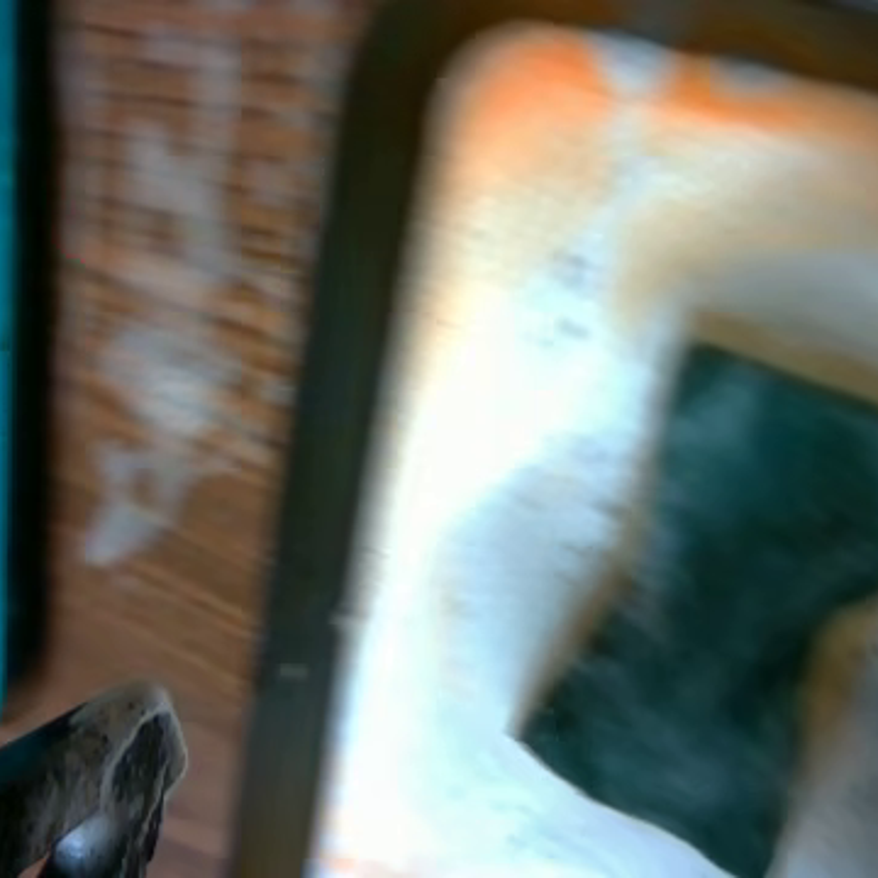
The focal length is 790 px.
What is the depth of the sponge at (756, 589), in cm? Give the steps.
Real size ≈ 8.8 cm
Endpoints: (642, 818), (853, 397)
Size in the image = sqrt((853 - 642)^2 + (818 - 397)^2) = 471 px
Distance = focal length * real size / size in the image = 790 * 8.8 / 471 = 14.8 cm
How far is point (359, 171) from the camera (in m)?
0.166
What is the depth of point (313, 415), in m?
0.183
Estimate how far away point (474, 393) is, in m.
0.158
